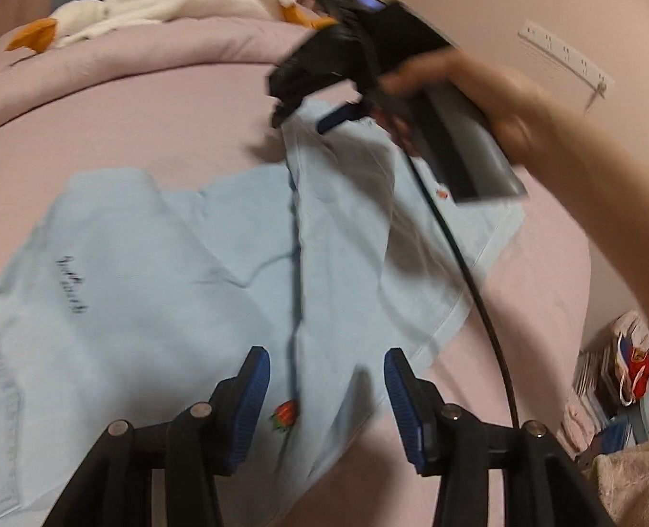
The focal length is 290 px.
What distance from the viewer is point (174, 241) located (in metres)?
0.155

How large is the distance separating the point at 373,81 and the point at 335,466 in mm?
224

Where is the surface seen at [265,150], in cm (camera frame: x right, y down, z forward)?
(-5.8, -11.0, 27.0)

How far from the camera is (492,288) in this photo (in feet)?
0.808

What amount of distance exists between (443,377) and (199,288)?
0.517 ft

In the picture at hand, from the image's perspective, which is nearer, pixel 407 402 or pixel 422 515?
pixel 407 402

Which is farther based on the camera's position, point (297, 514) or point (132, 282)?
point (132, 282)

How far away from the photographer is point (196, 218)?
188 mm

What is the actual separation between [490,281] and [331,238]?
167mm

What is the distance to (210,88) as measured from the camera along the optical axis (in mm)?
340

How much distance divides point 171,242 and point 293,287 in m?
0.077

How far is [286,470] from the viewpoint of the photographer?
104mm

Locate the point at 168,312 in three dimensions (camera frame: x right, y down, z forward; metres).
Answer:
(-0.076, 0.023, 0.128)

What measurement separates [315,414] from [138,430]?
8.0 cm

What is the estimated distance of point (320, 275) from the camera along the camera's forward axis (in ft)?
0.564

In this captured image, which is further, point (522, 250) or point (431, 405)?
point (522, 250)

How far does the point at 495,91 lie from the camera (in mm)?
114

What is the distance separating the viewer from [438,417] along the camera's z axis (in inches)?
2.83

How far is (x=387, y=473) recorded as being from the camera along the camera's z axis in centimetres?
12.4

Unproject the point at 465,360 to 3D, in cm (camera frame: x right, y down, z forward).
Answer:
(10.0, 6.8, 18.4)

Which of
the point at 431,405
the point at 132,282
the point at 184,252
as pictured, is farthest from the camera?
the point at 184,252

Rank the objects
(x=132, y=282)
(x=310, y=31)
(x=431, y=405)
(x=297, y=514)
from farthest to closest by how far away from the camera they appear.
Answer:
1. (x=310, y=31)
2. (x=132, y=282)
3. (x=297, y=514)
4. (x=431, y=405)

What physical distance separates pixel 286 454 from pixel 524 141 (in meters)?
0.189
